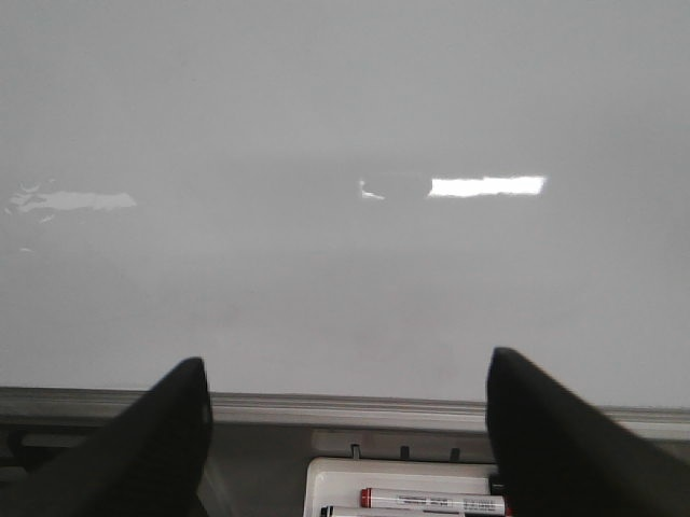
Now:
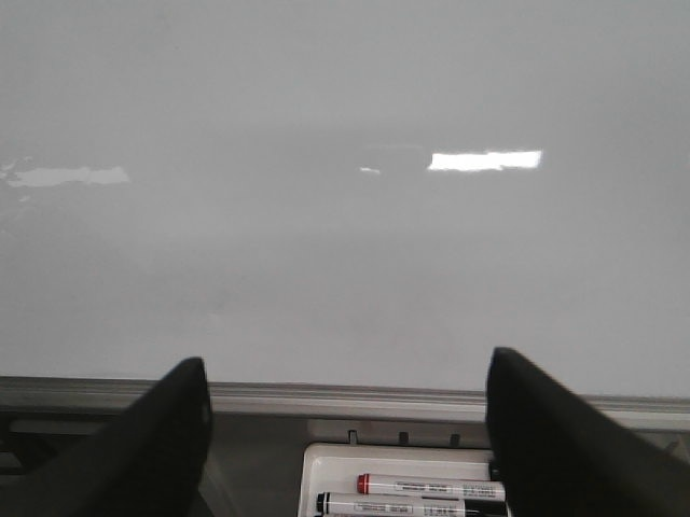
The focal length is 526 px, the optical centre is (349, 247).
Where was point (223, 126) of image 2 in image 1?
[235, 151]
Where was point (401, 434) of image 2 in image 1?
[402, 448]
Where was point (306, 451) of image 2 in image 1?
[309, 466]
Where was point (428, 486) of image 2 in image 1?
[429, 500]
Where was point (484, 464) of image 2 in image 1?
[484, 479]
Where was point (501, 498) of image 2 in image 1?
[501, 511]
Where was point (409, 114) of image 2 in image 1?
[408, 140]
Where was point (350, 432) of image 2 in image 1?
[353, 446]
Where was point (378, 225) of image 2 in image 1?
[380, 243]
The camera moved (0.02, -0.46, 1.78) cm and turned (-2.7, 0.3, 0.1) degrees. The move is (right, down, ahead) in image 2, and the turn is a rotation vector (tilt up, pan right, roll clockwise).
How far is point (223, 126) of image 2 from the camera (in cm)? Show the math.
In image 1: (235, 151)
Lens distortion: small
Without the rotation = (235, 151) rotated by (2.7, -0.3, -0.1) degrees = (231, 125)
Shift in x = 231 - 223 = 8 px, too small to triangulate
Depth ~ 28.3 cm
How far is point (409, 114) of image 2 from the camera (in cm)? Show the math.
In image 1: (408, 140)
Lens distortion: small
Without the rotation = (408, 140) rotated by (2.7, -0.3, -0.1) degrees = (406, 114)
Shift in x = 406 - 409 = -3 px, too small to triangulate
Depth ~ 27.1 cm
